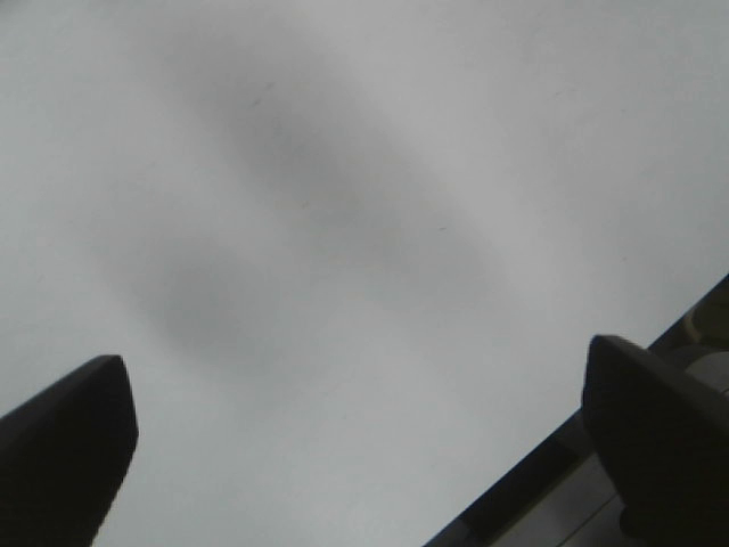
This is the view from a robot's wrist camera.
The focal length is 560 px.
- real distance pixel (299, 348) to pixel (417, 382) (cm): 5.9
- pixel (684, 487) distance from lens (cm): 9.0
- pixel (676, 276) to pixel (684, 487) dist (cm): 23.0
